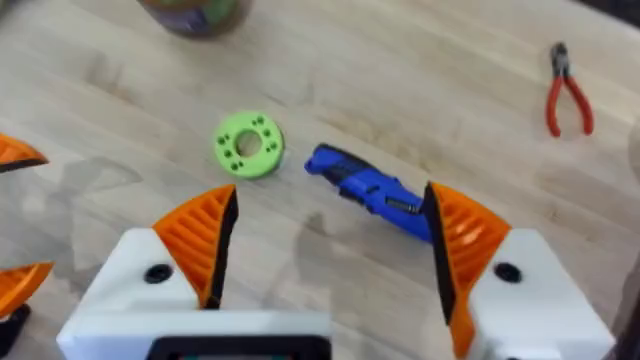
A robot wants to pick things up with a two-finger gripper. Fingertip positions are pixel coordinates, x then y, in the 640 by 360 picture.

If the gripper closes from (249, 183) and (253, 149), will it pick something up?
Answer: Yes

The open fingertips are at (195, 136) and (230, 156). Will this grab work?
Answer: No

